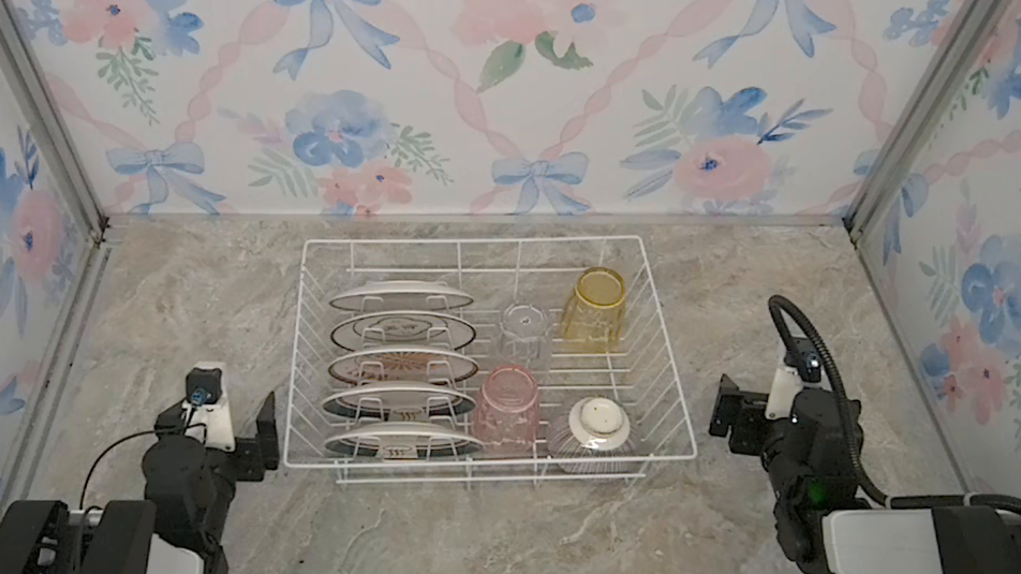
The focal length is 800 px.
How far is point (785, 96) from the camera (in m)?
1.102
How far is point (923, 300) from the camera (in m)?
1.115
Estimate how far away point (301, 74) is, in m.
1.073
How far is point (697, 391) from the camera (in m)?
1.039
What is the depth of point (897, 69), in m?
1.061
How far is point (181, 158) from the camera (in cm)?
118.0
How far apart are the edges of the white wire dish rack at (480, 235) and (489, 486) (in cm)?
39.4
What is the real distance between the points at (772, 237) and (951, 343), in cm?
27.7
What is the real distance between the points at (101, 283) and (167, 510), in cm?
57.9
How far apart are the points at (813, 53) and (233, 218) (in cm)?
85.5
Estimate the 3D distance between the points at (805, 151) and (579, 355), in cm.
47.0
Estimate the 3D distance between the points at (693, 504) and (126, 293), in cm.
81.0
